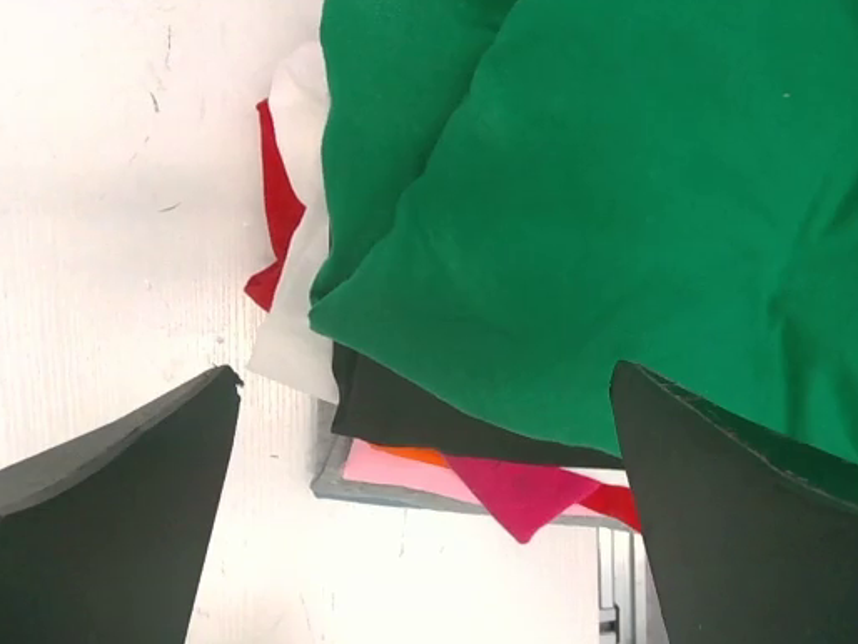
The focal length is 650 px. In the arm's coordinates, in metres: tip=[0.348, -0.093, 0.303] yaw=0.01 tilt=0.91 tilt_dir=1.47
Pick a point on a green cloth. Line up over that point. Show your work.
Green cloth: pixel (691, 176)
Where the gripper would land: (396, 363)
Gap right in the image ≈ 0.087 m
Gap up in the image ≈ 0.058 m
Image right, in the arm's axes = (cos(yaw), sin(yaw)) = (cos(0.01), sin(0.01)) = (1.000, 0.010)
Image up, in the arm's axes = (-sin(yaw), cos(yaw)) = (-0.010, 1.000)
Move = gap right × image right + gap up × image up = 0.087 × (1.000, 0.010) + 0.058 × (-0.010, 1.000) = (0.086, 0.059) m
New position = tip + move = (0.348, -0.093) + (0.086, 0.059) = (0.434, -0.034) m
Length of the move = √(0.086² + 0.059²) = 0.104 m
Lined up before moving (within 0.02 m)? 0.104 ≥ 0.02, so no
